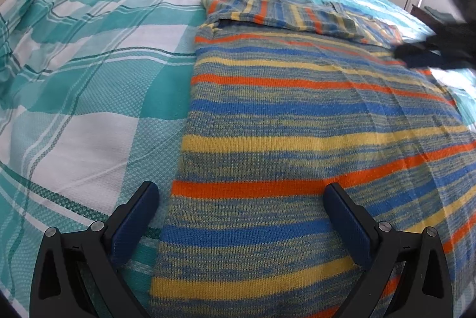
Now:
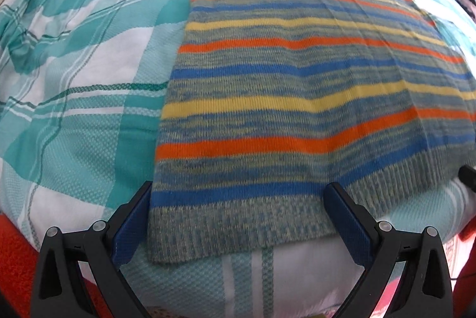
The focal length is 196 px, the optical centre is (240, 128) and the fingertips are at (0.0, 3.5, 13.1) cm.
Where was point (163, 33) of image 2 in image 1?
[150, 137]
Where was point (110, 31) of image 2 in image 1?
[84, 101]
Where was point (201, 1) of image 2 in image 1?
[206, 84]
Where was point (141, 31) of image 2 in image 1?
[121, 123]
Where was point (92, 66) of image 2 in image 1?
[59, 156]
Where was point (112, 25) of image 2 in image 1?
[87, 91]
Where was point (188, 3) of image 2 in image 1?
[188, 82]
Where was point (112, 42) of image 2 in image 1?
[84, 124]
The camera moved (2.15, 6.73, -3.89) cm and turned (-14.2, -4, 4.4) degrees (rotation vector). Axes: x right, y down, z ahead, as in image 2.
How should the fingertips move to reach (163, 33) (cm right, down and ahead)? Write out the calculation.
Match in image 1: (150, 137)
Lens distortion: too large to triangulate
Depth ≈ 15.5 cm
Right of the camera ≈ -7.1 cm
Down from the camera ≈ -8.7 cm
From the fingertips = (right, down, depth) - fingertips = (-7.1, -8.7, 15.5) - (0.0, 3.5, 13.1) = (-7.1, -12.2, 2.4) cm
Between the fingers? no
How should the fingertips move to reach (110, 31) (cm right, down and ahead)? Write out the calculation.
Match in image 1: (84, 101)
Lens distortion: too large to triangulate
Depth ≈ 17.4 cm
Right of the camera ≈ -15.4 cm
Down from the camera ≈ -11.5 cm
From the fingertips = (right, down, depth) - fingertips = (-15.4, -11.5, 17.4) - (0.0, 3.5, 13.1) = (-15.4, -15.0, 4.3) cm
Between the fingers? no
